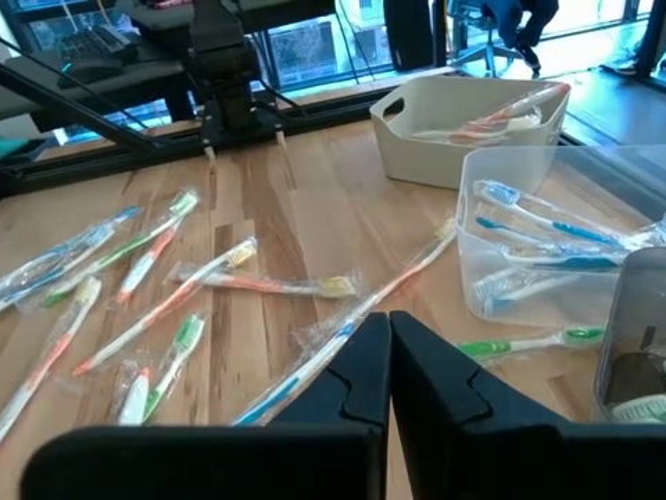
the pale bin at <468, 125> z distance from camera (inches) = 19
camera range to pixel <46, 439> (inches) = 12
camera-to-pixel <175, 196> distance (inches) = 23
